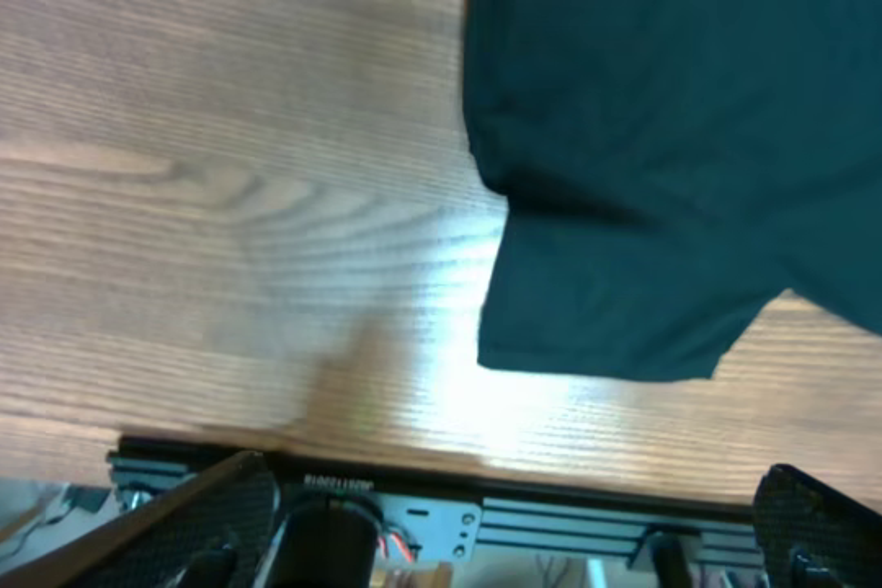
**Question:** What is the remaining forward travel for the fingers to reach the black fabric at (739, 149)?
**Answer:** 7.8 inches from the fingertips.

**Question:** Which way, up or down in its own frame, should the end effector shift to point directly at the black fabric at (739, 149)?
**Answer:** Move up.

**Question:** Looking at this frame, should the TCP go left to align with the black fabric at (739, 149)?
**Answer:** No

